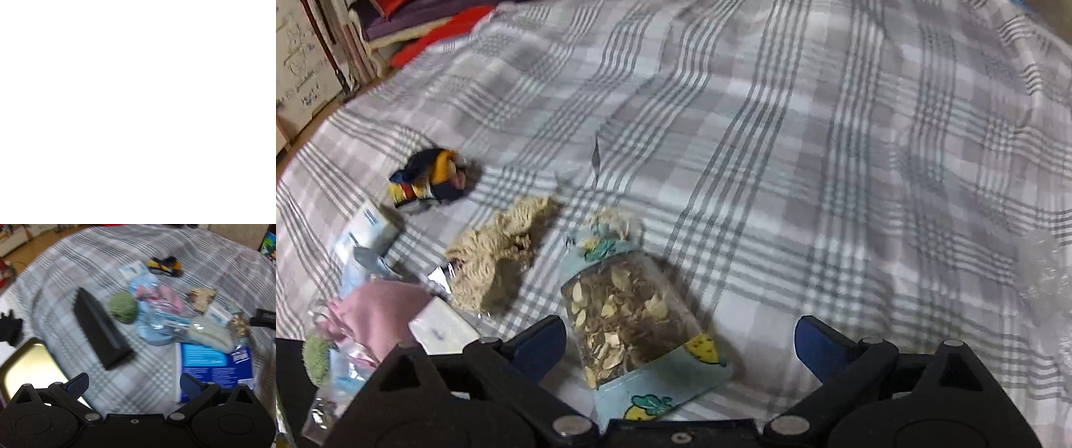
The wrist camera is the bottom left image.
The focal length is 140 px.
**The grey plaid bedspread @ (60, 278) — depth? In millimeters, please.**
364 mm.

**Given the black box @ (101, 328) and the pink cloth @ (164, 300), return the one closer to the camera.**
The black box.

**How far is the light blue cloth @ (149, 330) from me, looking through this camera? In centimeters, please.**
26.5 cm.

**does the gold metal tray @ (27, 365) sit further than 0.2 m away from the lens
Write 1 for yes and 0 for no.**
1

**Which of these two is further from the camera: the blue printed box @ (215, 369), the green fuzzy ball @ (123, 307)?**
The green fuzzy ball.

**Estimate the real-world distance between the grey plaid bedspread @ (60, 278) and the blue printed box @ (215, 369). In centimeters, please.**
44.8 cm.

